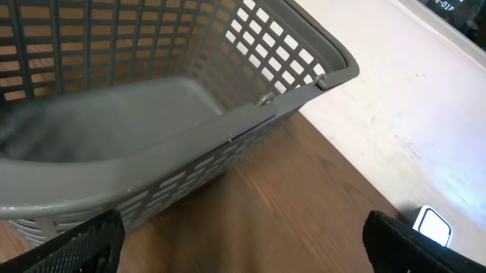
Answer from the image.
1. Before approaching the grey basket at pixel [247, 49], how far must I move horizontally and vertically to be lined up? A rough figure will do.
You'd go 0.00 metres to the right and 0.02 metres up.
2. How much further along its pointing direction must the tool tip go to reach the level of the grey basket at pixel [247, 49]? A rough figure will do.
The grey basket at pixel [247, 49] is 0.40 metres ahead.
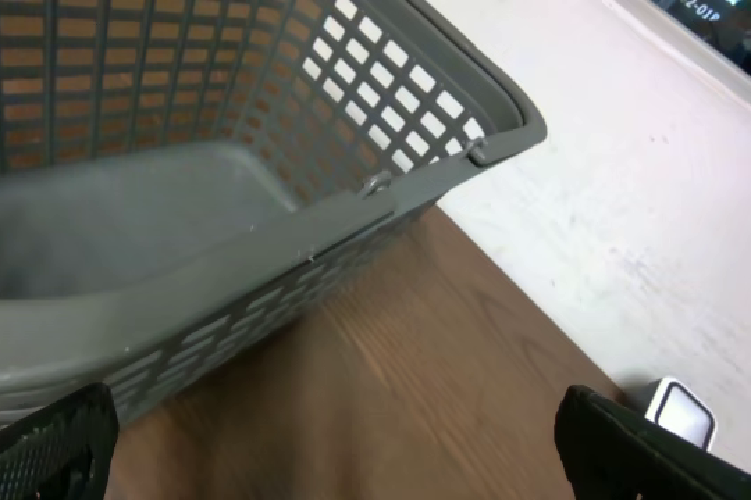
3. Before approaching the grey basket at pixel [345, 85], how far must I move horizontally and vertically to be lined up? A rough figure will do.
You'd go 0.01 metres to the right and 0.02 metres up.
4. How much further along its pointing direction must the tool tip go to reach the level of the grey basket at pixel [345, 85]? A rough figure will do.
The grey basket at pixel [345, 85] is 0.40 metres ahead.
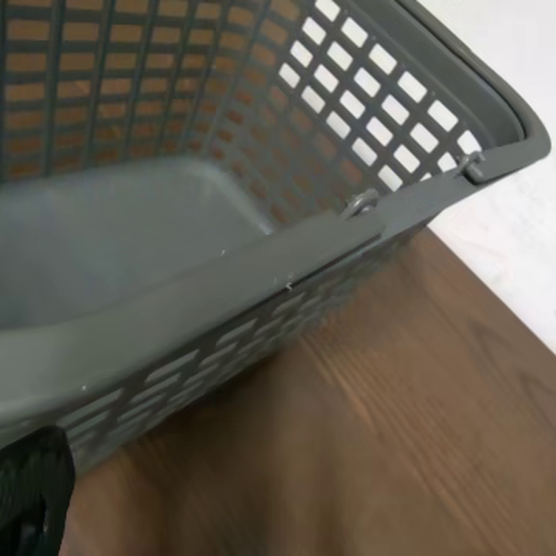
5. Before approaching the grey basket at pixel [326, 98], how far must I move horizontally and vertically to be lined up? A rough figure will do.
You'd go 0.01 metres to the right and 0.02 metres up.
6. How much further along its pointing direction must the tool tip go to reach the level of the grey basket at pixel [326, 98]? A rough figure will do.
The grey basket at pixel [326, 98] is 0.39 metres ahead.
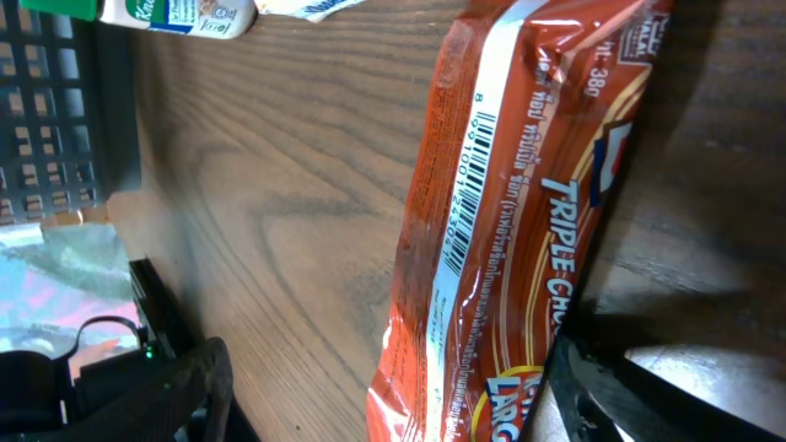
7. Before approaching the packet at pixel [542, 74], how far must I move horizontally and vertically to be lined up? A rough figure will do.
You'd go 0.03 metres to the right and 0.07 metres up.
